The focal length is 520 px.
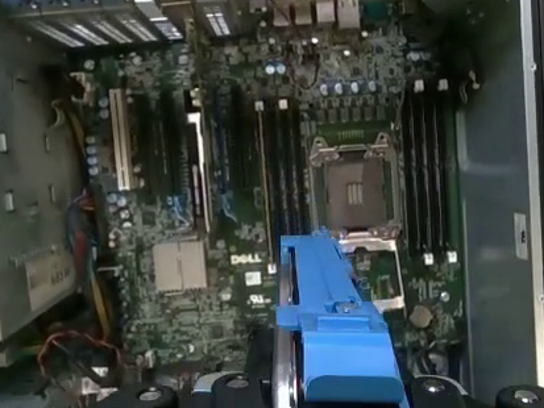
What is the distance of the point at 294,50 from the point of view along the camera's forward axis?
445 millimetres

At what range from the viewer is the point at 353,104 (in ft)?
1.48

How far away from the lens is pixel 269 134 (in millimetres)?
451

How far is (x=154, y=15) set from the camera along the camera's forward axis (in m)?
0.36

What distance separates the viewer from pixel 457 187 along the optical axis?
0.46 meters

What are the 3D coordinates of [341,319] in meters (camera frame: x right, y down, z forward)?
(0.016, 0.026, 0.117)

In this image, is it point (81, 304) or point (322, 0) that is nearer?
point (322, 0)

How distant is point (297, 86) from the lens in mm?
448

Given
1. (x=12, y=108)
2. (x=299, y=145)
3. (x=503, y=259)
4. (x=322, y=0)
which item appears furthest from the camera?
(x=299, y=145)

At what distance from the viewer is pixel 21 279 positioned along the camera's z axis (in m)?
0.35

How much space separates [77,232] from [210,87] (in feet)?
0.54

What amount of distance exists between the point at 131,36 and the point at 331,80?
170mm

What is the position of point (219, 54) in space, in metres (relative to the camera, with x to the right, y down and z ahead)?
(-0.046, -0.129, 0.450)

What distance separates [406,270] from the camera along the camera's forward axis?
466mm

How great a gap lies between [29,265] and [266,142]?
20.9 cm

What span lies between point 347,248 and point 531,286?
0.523 ft

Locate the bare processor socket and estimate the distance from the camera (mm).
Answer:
(360,187), 456 mm

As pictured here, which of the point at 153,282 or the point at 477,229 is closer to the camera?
the point at 477,229
